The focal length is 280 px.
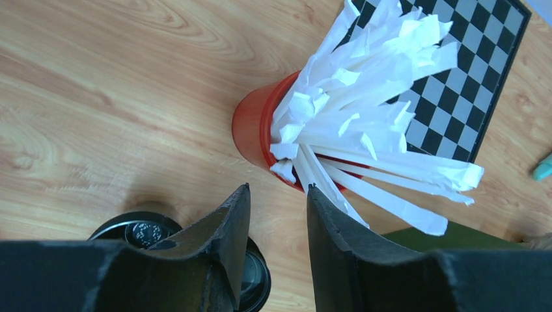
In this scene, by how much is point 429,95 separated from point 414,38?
12.71 inches

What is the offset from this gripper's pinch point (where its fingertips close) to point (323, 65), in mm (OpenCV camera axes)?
(25, -69, 8)

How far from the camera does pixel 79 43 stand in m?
0.290

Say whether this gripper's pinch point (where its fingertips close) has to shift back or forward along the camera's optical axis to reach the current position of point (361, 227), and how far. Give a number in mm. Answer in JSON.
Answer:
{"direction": "back", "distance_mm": 57}

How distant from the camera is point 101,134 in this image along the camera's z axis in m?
0.306

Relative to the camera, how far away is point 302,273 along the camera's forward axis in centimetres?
41.1

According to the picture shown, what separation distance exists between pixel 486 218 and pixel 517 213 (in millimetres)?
90

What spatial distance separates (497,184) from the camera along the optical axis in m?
0.534

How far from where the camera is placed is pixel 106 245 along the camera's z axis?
0.034 meters

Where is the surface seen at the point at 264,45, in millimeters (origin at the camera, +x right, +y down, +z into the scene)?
(-21, -143, 355)

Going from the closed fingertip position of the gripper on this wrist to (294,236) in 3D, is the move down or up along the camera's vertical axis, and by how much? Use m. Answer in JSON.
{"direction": "down", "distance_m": 0.093}

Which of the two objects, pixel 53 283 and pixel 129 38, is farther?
pixel 129 38

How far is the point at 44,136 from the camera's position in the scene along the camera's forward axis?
11.37 inches

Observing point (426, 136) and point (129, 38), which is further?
point (426, 136)

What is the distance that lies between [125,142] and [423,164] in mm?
300

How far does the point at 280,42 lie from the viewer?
0.361 meters

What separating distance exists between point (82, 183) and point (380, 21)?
328mm

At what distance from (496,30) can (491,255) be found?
1.907 feet

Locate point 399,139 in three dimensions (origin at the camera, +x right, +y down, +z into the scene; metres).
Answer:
(0.063, -0.010, 0.149)

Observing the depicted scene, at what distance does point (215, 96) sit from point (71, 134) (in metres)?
0.158

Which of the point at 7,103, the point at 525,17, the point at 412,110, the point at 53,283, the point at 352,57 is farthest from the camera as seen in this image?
the point at 525,17

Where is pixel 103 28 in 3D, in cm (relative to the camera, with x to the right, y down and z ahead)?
(-18.9, -13.8, 29.6)

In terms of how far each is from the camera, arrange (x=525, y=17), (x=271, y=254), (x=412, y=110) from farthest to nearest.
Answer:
(x=525, y=17), (x=412, y=110), (x=271, y=254)

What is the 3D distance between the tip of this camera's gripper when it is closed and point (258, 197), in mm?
230

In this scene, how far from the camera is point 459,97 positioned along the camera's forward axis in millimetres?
448

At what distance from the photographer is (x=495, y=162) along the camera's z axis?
52.5cm

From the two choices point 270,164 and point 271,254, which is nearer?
point 270,164
